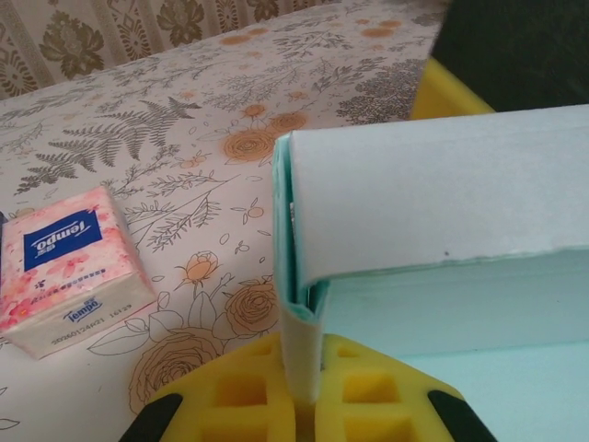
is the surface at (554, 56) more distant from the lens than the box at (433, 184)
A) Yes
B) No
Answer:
A
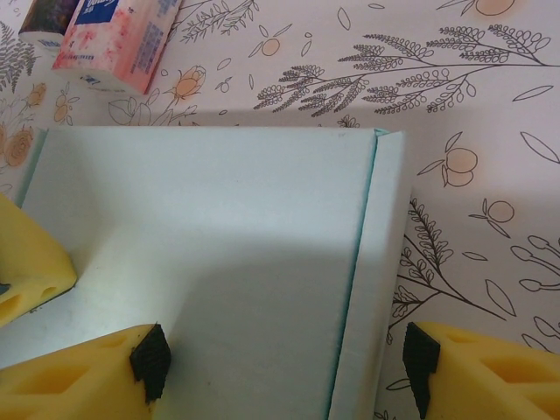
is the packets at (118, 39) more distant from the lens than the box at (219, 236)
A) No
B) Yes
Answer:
B
